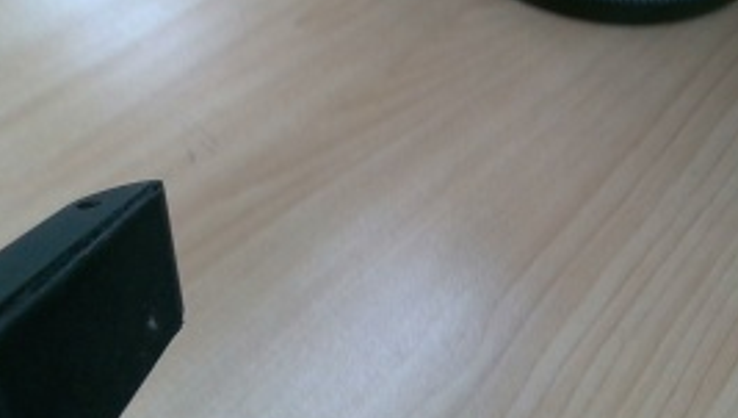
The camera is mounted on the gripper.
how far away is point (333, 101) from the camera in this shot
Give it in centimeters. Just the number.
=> 26.7
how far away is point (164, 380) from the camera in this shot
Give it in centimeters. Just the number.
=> 20.8
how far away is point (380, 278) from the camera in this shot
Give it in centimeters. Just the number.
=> 22.1
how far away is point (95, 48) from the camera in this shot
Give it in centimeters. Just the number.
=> 29.3
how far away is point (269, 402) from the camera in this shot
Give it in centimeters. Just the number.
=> 20.1
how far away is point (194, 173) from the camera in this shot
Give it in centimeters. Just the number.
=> 25.1
